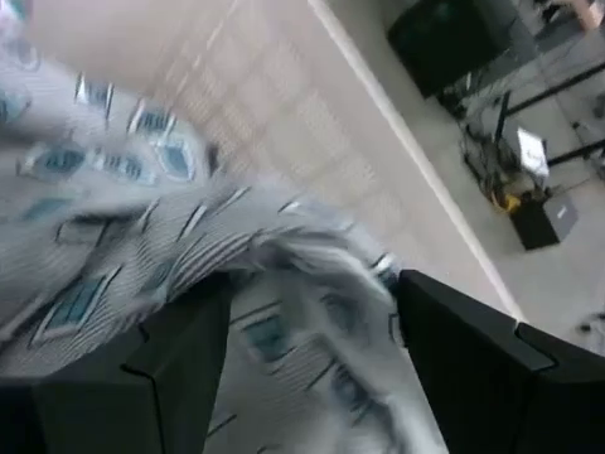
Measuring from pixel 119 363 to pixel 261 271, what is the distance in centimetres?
4.9

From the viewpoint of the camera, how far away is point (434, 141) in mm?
2437

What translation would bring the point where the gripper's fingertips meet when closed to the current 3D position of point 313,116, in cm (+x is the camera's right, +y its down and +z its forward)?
(0.0, -8.0, 12.3)

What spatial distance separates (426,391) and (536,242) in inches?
118.84

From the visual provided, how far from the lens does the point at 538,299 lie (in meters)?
2.62

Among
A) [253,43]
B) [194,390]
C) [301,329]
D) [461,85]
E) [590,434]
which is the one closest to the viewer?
[590,434]

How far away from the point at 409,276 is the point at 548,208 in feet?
9.93

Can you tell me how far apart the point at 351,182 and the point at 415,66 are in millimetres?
2444

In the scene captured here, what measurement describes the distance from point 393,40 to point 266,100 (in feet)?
8.10

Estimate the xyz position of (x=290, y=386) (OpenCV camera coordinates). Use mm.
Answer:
(-3, 43, 111)

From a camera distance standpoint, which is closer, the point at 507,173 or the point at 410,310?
the point at 410,310

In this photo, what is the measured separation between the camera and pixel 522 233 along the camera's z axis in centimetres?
274.8

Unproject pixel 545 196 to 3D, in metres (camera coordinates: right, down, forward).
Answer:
(1.614, -0.206, 2.786)

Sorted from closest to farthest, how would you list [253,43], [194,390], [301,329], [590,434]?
[590,434] → [194,390] → [301,329] → [253,43]

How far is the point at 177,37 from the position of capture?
24.1 cm

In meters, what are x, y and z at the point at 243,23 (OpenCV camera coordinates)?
(-0.032, -0.111, 0.221)

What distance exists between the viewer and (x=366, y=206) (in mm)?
245

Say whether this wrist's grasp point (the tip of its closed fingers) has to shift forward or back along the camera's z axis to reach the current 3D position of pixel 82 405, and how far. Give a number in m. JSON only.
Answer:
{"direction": "back", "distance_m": 0.067}

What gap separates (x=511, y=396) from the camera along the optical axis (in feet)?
0.20

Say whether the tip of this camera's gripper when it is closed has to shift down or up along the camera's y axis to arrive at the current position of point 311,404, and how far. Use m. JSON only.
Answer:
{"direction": "down", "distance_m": 0.030}

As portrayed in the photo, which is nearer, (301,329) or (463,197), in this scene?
(301,329)

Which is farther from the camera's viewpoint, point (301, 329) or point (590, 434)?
point (301, 329)

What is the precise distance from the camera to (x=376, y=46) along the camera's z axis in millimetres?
2362

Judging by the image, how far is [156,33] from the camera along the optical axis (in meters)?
0.23

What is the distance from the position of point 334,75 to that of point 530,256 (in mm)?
2929

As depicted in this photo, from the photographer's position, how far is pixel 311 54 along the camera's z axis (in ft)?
0.70

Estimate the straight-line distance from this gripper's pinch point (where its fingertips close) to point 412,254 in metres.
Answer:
0.15
